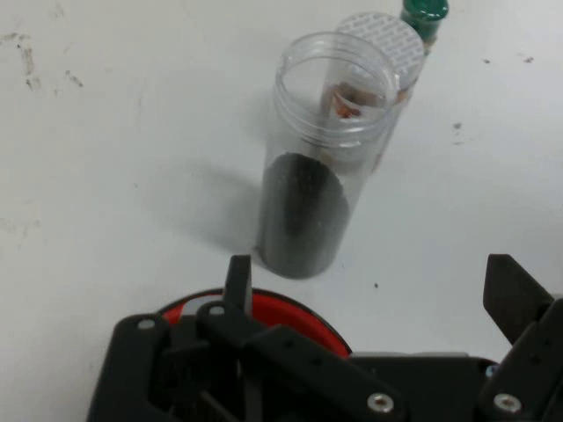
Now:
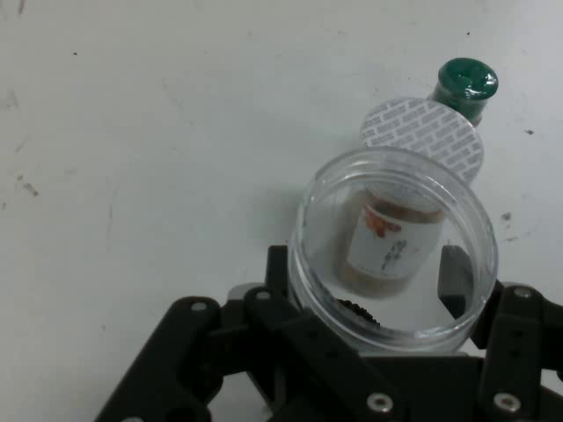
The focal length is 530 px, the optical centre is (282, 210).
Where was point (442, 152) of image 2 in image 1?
[393, 52]
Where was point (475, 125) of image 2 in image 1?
[431, 43]
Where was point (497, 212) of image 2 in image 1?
[450, 121]
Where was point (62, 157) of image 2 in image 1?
[101, 59]
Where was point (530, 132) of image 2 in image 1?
[487, 61]
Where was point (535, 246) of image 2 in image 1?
[476, 149]
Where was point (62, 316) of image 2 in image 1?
[102, 175]
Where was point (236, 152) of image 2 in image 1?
[241, 63]
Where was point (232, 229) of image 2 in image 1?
[235, 122]
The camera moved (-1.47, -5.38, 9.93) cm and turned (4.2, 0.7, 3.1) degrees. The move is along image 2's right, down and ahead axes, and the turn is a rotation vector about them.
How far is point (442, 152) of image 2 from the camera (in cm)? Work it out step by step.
Same point in image 1: (393, 52)
Lens distortion: small
With the camera's turn undone = (393, 52) rotated by (-4.2, -0.7, -3.1) degrees = (377, 88)
Parallax in x = 377 - 442 = -65 px
Pixels from centre = 377 - 282 = 95 px
Depth = (focal length · move right - pixels from centre · move ahead) / parallax = (530 · (-1.47) - 95 · 9.93) / (-65) = (-779.1 - 943.35) / (-65) = -1722.45 / (-65) = 26.5 cm
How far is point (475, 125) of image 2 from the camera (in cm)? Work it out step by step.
Same point in image 1: (431, 43)
Lens distortion: small
With the camera's turn undone = (431, 43) rotated by (-4.2, -0.7, -3.1) degrees = (413, 78)
Parallax in x = 413 - 475 = -62 px
Pixels from centre = 413 - 282 = 131 px
Depth = (focal length · move right - pixels from centre · move ahead) / parallax = (530 · (-1.47) - 131 · 9.93) / (-62) = (-779.1 - 1300.83) / (-62) = -2079.93 / (-62) = 33.5 cm
